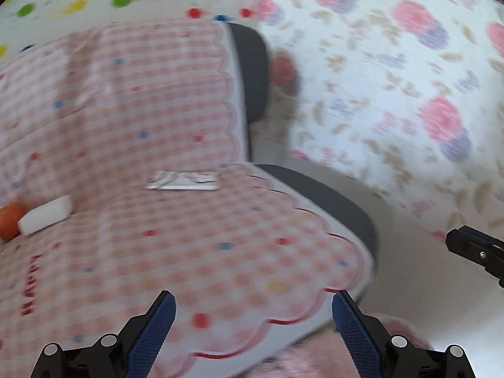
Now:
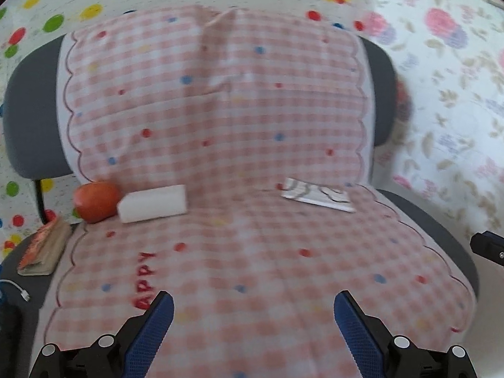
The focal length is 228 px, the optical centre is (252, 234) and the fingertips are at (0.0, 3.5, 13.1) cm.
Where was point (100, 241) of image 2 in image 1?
[11, 254]
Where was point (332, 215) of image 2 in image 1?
[192, 195]
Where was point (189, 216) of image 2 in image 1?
[68, 220]
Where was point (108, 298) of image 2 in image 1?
[11, 294]
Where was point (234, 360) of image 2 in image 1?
[74, 325]
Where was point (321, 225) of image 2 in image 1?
[176, 207]
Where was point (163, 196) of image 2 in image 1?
[48, 207]
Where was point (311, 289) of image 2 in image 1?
[144, 263]
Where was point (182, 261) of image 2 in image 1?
[55, 256]
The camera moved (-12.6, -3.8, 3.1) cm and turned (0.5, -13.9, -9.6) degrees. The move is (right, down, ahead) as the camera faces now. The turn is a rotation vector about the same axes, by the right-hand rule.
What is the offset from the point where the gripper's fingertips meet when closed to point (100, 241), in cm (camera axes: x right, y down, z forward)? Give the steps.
Match in image 1: (11, 254)
Lens distortion: too large to triangulate
Depth by eye ≈ 27.3 cm
Right of the camera ≈ -21.7 cm
Down from the camera ≈ 1.1 cm
Offset = (right, down, depth) − fingertips = (-21.7, 1.1, 27.3) − (0.0, 3.5, 13.1) = (-21.7, -2.4, 14.2) cm
Between the fingers? no
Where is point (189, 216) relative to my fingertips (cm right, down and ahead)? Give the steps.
Match in image 1: (68, 220)
Lens distortion: too large to triangulate
Depth by eye ≈ 32.0 cm
Right of the camera ≈ -9.2 cm
Down from the camera ≈ -2.6 cm
Offset = (right, down, depth) − fingertips = (-9.2, -2.6, 32.0) − (0.0, 3.5, 13.1) = (-9.2, -6.1, 18.9) cm
Between the fingers? no
